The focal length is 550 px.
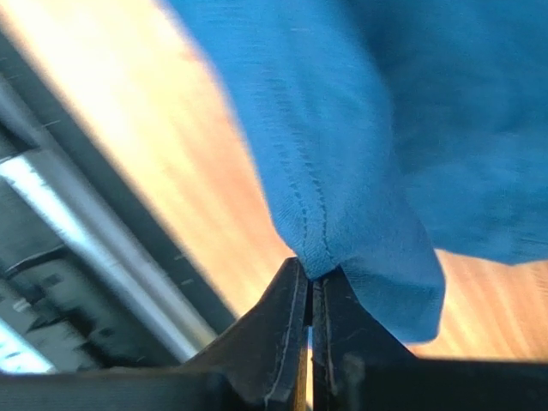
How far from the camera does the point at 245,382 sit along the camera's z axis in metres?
0.07

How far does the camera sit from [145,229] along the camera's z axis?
280mm

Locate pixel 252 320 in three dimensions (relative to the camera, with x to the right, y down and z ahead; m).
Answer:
(-0.004, 0.021, 0.100)

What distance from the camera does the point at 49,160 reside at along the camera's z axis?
253 millimetres

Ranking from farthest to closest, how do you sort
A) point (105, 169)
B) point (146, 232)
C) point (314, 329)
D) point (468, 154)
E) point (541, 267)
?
1. point (146, 232)
2. point (105, 169)
3. point (541, 267)
4. point (468, 154)
5. point (314, 329)

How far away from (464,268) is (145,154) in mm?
143

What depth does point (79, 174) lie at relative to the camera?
264mm

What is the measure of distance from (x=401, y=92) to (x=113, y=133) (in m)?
0.11

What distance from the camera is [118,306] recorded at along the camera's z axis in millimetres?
288

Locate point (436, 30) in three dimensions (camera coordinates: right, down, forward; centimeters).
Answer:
(5.2, -5.6, 17.4)

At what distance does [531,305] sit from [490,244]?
4.7 centimetres

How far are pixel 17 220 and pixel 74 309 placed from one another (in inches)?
2.32

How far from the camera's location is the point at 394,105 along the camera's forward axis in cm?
19.1

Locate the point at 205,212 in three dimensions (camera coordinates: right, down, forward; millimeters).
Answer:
(-29, 3, 242)

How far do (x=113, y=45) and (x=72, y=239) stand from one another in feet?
0.34

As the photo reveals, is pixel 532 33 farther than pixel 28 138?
No

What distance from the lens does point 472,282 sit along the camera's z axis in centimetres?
24.0

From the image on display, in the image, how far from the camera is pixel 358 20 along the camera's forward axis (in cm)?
17.4

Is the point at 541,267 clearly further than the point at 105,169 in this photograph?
No

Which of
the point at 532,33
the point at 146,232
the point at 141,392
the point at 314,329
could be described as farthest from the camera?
the point at 146,232

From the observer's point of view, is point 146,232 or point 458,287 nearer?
point 458,287

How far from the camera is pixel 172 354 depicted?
0.30 m

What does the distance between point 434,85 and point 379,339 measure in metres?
0.12
